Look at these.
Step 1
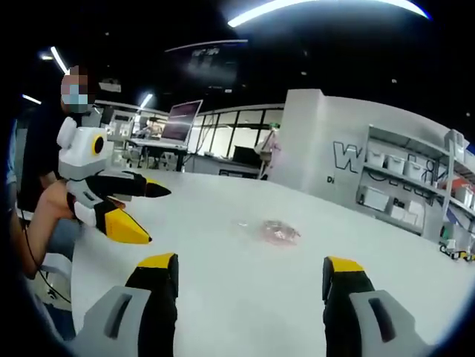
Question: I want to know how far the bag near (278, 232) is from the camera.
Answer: 1.0ft

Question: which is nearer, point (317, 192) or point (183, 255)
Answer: Point (183, 255)

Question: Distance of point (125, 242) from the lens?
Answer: 0.4ft

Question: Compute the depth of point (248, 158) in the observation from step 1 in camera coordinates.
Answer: 10.3ft

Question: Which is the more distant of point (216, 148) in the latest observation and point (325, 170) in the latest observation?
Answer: Point (216, 148) in the latest observation

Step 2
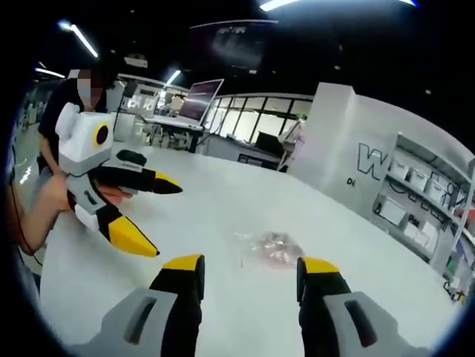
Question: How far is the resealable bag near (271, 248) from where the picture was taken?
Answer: 0.8ft

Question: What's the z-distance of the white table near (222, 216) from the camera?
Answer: 1.0ft

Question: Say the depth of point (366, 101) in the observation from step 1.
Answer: 6.5ft

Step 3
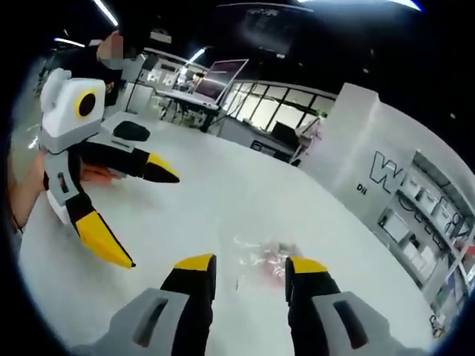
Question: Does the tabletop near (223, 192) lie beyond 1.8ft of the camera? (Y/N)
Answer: N

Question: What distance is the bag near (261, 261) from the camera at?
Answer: 0.7ft

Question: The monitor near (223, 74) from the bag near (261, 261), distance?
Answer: 2.3ft

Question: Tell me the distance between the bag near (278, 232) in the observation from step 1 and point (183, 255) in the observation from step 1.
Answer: 0.7ft

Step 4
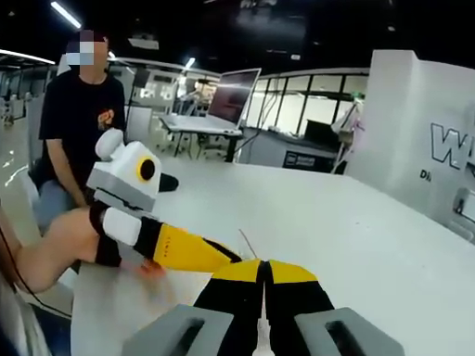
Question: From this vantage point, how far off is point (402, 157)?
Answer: 6.0ft

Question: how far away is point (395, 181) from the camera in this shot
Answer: 6.3ft

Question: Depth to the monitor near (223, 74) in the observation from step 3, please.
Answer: 1.9ft

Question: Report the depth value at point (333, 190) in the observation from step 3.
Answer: 7.5ft

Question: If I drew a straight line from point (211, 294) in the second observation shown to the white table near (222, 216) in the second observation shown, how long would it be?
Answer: 0.6ft

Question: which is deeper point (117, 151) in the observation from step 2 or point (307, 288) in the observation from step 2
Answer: Point (117, 151) in the observation from step 2

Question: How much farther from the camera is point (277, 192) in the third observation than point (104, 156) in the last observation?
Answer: 1.0ft

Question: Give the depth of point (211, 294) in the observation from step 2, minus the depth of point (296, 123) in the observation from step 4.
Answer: -12.8ft

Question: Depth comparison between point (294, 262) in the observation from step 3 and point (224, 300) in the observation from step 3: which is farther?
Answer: Point (224, 300) in the observation from step 3

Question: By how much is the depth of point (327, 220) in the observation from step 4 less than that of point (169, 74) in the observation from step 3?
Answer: 9.9ft

